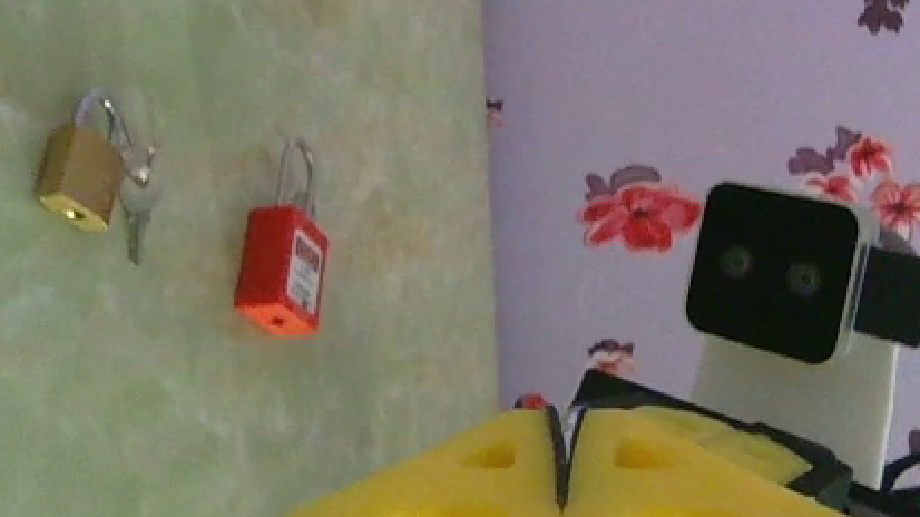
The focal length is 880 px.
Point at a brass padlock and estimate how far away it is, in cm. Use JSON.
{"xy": [81, 172], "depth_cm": 26.0}
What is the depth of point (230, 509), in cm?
33.4
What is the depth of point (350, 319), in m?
0.468
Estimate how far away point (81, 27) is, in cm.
28.0
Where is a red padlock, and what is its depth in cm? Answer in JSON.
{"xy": [284, 246], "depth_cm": 36.4}
